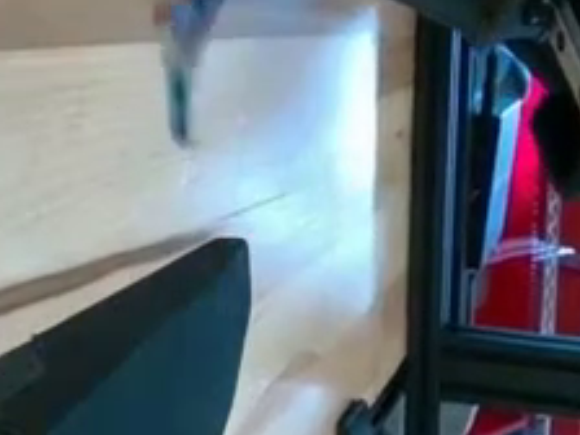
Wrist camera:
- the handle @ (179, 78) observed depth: 224 mm.
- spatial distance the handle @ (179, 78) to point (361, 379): 231 mm.
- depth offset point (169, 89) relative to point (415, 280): -259 mm.
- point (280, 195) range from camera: 299 mm.
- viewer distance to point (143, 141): 212 mm.
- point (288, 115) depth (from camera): 296 mm.
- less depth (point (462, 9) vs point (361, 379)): Point (462, 9).
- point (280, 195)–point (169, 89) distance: 87 mm.
